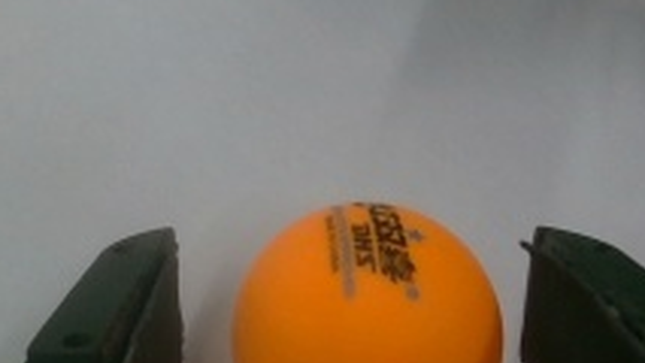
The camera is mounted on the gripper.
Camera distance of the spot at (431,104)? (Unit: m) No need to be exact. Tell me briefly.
The depth of the spot at (431,104) is 0.17 m.
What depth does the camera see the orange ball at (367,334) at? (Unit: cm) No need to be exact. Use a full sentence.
In camera coordinates, the orange ball at (367,334) has a depth of 8 cm.
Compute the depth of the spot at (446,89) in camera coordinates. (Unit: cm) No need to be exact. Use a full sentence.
The distance between the lens and the spot at (446,89) is 17 cm.
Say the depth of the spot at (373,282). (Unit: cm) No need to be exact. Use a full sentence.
Seen from the camera, the spot at (373,282) lies at a depth of 8 cm.
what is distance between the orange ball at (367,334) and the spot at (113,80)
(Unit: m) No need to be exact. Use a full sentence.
A string stretched from the orange ball at (367,334) to the spot at (113,80) would measure 0.10 m.
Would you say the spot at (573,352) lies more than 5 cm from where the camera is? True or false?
true
